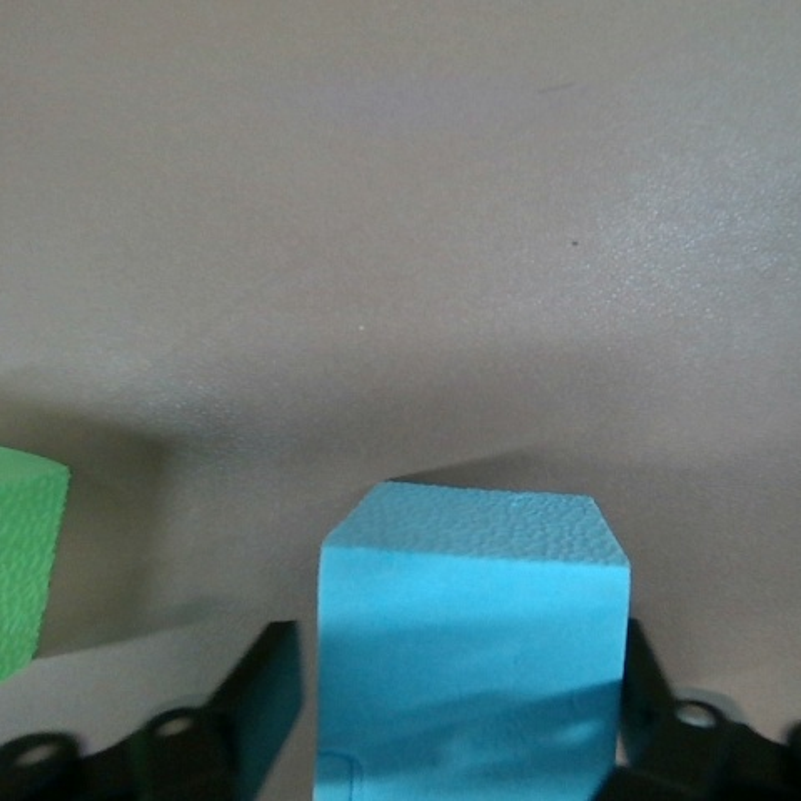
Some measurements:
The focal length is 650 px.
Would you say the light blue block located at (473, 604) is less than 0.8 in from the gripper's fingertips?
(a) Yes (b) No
b
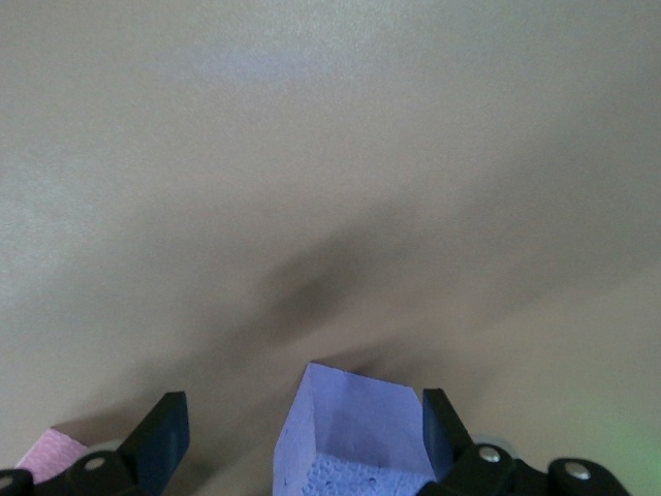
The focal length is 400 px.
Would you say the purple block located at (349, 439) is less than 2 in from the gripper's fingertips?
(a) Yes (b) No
a
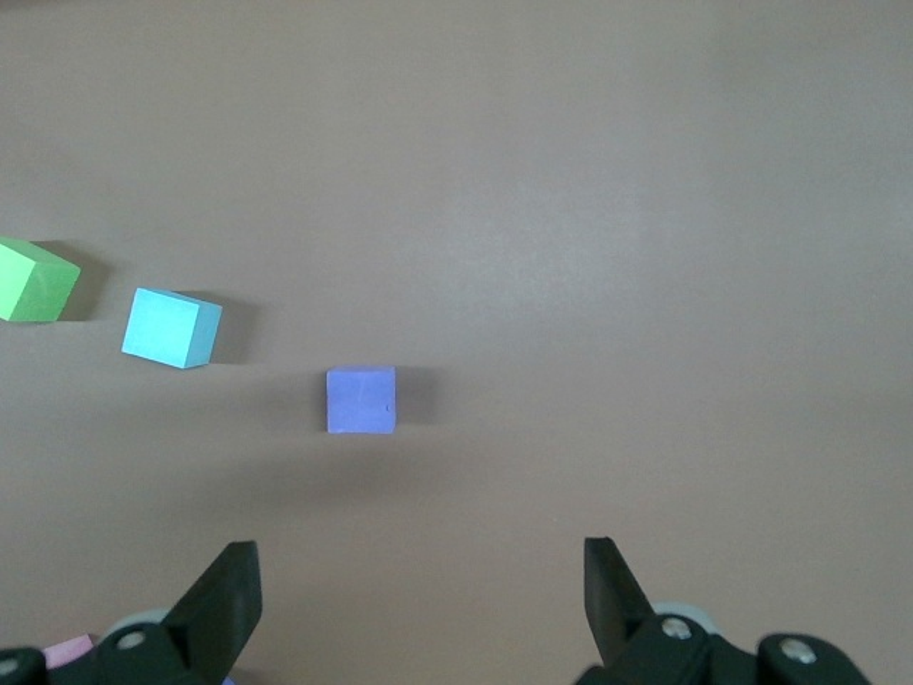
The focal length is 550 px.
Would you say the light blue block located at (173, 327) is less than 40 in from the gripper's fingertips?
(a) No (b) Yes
b
